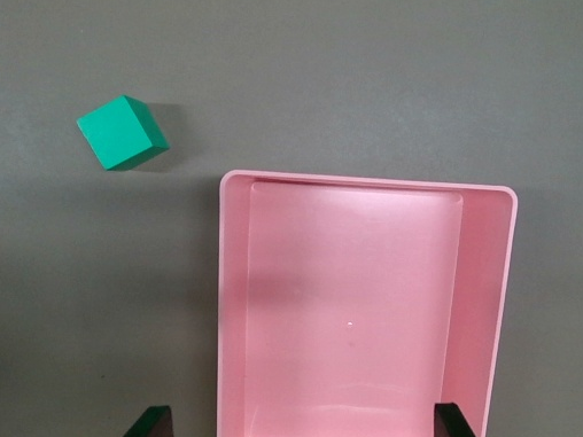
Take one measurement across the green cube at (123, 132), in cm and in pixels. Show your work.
True size ≈ 6.3 cm
Edges: (93, 150), (153, 117)
Apparent size = sqrt((153 - 93)^2 + (150 - 117)^2) = 68 px
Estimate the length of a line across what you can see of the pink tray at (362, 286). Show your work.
True size ≈ 24.2 cm
Edges: (219, 345), (496, 350)
Apparent size = sqrt((496 - 219)^2 + (350 - 345)^2) = 277 px
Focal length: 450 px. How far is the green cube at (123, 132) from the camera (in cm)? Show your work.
Distance = focal length * true size / apparent size = 450 * 6.3 / 68 = 41.7 cm
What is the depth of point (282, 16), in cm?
41.8
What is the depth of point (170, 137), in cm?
43.3
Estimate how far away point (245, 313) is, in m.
0.466
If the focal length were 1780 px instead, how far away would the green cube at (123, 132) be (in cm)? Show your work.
Distance = focal length * true size / apparent size = 1780 * 6.3 / 68 = 164.9 cm
